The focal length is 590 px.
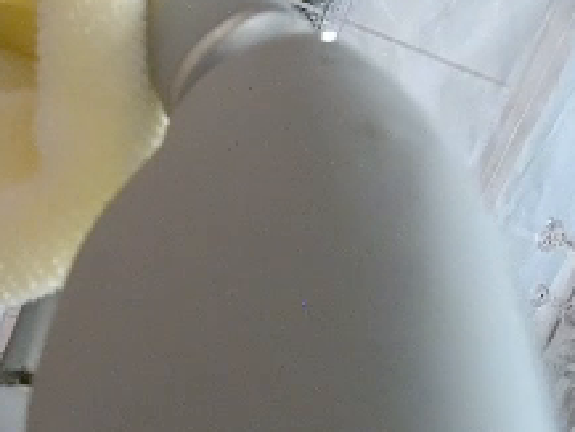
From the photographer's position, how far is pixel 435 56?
1.958ft

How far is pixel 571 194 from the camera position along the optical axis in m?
0.657

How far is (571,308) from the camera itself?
0.679m

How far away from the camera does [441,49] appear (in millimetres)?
597

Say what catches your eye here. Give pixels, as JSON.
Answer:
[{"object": "sponge", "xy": [25, 120]}]

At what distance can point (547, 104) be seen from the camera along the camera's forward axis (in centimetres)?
63.1

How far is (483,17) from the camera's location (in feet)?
1.971

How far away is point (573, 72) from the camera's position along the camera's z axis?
0.632 metres
